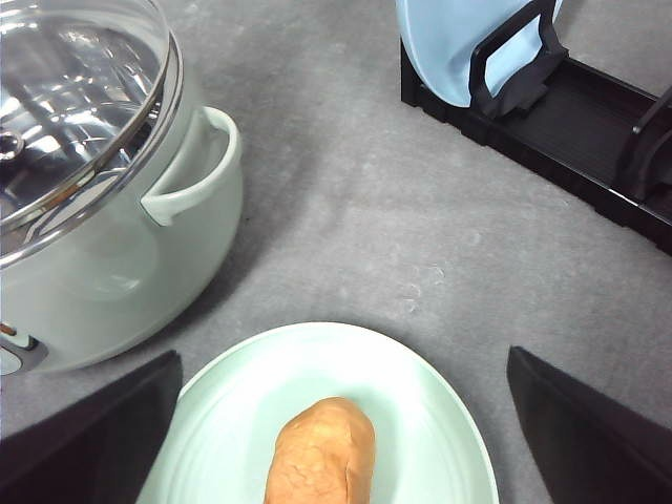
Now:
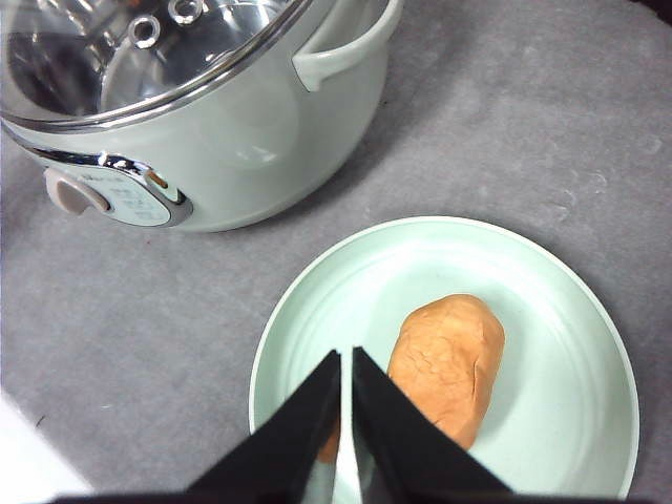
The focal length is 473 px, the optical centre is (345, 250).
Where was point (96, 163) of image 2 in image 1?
out of view
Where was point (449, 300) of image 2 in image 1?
[318, 407]
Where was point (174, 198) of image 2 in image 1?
[25, 344]
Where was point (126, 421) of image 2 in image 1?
out of view
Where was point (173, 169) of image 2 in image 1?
[23, 316]
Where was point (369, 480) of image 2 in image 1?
on the gripper
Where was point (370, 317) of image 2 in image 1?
[249, 434]
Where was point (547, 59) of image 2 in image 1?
[382, 173]
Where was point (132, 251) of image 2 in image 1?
out of view
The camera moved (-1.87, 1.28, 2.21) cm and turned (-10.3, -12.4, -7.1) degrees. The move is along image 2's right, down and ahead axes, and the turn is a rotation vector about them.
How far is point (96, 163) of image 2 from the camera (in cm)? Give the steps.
Match in image 1: out of view, so can't triangulate
Depth ≈ 24.8 cm
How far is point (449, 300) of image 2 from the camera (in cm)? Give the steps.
Match in image 1: (318, 407)
Lens distortion: small
Without the rotation = (318, 407) rotated by (10.3, 12.4, 7.1) degrees = (407, 320)
Shift in x = 407 − 449 = -42 px
Pixels from centre = 407 − 345 = 62 px
Depth = (focal length × move right − pixels from centre × move ahead) ÷ shift = (473 × (-1.87) − 62 × 2.21) ÷ (-42) = (-884.51 − 137.02) ÷ (-42) = -1021.53 ÷ (-42) = 24.3 cm
